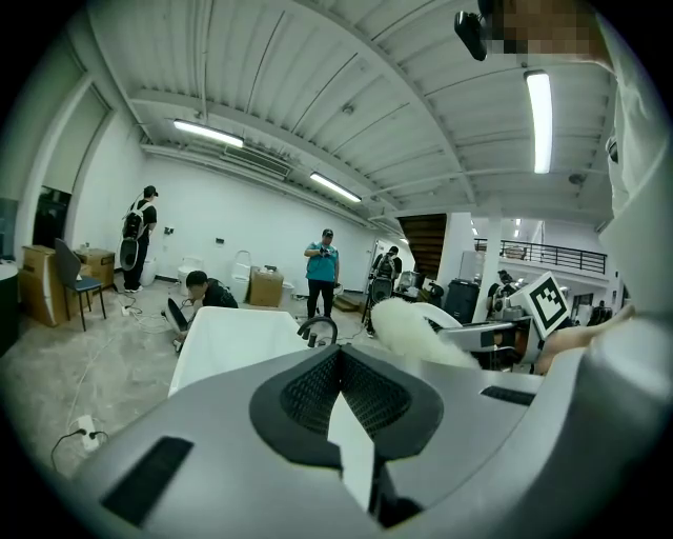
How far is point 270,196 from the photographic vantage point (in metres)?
3.282

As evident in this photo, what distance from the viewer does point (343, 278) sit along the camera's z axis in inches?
184.51

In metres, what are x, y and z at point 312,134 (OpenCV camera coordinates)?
(-0.358, -1.971, 1.890)

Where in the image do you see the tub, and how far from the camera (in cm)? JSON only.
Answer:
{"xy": [230, 338], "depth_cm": 102.0}

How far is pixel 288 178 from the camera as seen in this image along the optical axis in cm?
337.8

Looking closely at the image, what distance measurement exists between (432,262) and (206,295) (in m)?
5.175

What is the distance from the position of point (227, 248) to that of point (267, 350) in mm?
2661

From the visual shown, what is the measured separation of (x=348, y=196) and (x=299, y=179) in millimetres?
1356

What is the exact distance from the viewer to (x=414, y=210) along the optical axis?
3.230m

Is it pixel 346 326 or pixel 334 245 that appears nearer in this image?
pixel 346 326

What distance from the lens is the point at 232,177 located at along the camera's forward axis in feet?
8.959

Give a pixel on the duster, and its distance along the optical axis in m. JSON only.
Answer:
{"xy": [405, 326], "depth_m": 0.193}

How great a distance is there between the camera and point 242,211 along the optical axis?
2.969m

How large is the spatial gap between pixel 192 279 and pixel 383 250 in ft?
17.607

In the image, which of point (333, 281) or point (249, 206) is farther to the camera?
point (249, 206)

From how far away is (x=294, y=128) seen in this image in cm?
179.2

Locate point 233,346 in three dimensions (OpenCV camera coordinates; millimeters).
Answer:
(-784, 586, 1014)

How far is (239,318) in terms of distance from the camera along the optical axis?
3.618 ft
